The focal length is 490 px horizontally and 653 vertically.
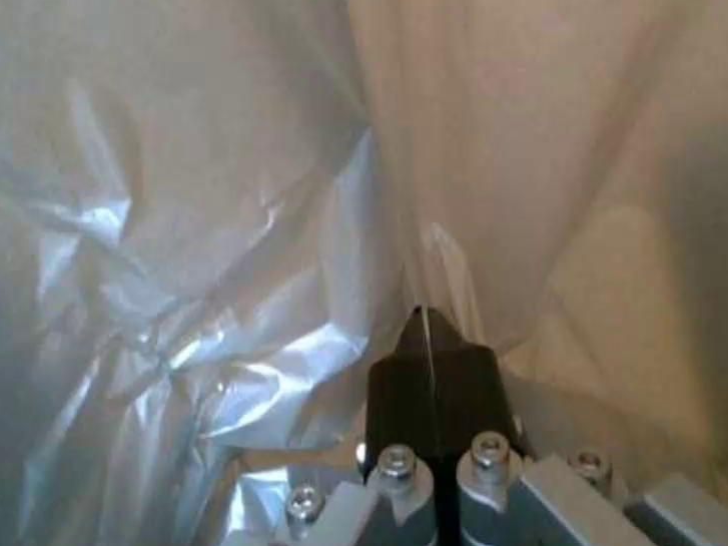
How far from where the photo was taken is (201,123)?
126 millimetres

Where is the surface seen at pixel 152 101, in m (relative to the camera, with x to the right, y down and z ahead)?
(-0.052, -0.032, 0.124)

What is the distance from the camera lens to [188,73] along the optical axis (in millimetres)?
124

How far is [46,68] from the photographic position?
4.96 inches

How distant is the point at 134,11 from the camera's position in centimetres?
12.4

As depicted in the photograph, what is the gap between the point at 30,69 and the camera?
4.99 inches

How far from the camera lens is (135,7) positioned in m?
0.124

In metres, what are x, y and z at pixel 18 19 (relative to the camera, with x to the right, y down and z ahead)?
(-0.086, -0.048, 0.127)

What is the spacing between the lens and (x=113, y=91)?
0.407 ft

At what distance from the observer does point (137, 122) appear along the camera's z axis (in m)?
0.126

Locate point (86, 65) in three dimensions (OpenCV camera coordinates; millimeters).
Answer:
(-68, -39, 124)

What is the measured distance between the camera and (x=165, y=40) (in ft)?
0.405
